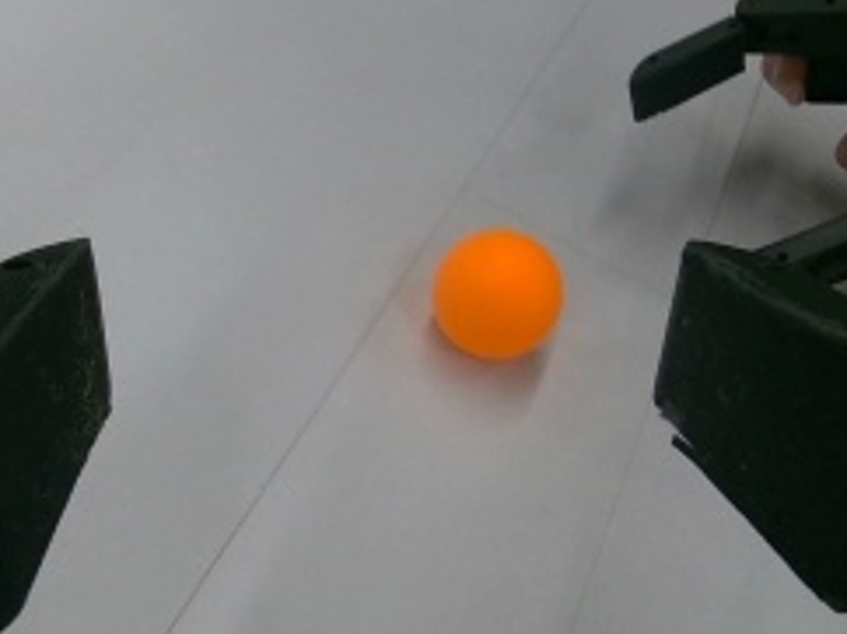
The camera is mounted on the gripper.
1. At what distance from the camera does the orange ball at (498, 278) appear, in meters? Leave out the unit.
0.221
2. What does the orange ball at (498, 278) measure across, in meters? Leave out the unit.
0.037
